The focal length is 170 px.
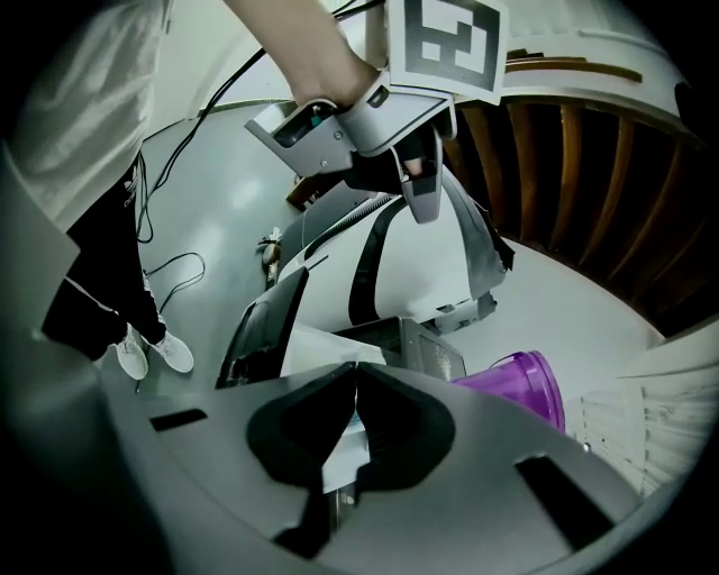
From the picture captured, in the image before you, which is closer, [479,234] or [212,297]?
[479,234]

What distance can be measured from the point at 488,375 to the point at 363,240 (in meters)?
0.44

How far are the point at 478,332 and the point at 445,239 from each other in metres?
1.29

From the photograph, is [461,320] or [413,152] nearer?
[413,152]

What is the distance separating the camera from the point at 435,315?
1.948 feet

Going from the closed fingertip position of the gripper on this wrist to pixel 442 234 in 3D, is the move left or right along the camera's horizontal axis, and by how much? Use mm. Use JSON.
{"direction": "right", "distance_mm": 213}

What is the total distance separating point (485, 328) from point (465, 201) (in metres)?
1.29

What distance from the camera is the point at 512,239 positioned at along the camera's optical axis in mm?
1224

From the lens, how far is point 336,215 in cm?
59.5

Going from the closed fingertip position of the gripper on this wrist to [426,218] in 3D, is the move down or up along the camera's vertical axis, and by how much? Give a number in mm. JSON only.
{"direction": "up", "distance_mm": 114}

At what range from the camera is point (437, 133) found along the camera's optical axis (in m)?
0.08

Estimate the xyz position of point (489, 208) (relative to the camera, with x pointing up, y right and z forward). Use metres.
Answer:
(0.662, 1.180, 1.243)

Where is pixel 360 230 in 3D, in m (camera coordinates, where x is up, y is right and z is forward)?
(0.158, 0.004, 0.516)

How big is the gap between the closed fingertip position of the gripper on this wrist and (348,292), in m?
0.41

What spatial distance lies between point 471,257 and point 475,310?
29.70 inches

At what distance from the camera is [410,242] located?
430 millimetres

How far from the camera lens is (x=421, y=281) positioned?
0.43m

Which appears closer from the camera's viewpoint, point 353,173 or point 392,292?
point 353,173

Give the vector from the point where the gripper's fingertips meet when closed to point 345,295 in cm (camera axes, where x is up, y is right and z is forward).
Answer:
(0.8, -3.4, 41.3)

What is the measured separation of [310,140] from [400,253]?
38.6 cm

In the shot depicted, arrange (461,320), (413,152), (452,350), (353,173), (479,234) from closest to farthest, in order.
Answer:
(413,152) → (353,173) → (479,234) → (452,350) → (461,320)

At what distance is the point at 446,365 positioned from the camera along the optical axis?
344mm

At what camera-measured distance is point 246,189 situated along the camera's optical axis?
101.6cm

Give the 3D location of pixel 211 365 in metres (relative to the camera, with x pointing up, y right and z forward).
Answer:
(-0.348, -0.607, 0.526)

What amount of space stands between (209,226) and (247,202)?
361 mm

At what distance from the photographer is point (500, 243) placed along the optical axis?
0.46m

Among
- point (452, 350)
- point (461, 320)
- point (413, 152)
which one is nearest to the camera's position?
point (413, 152)
